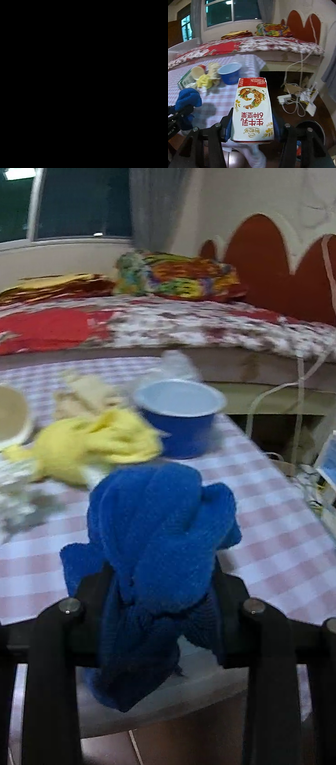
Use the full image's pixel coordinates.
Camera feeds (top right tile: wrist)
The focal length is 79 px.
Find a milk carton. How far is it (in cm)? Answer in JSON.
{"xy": [252, 109], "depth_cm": 10.0}
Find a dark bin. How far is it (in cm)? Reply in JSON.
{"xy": [314, 128], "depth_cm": 31.5}
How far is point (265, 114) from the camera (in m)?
0.094
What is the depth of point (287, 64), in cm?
62.0
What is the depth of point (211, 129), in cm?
6.5
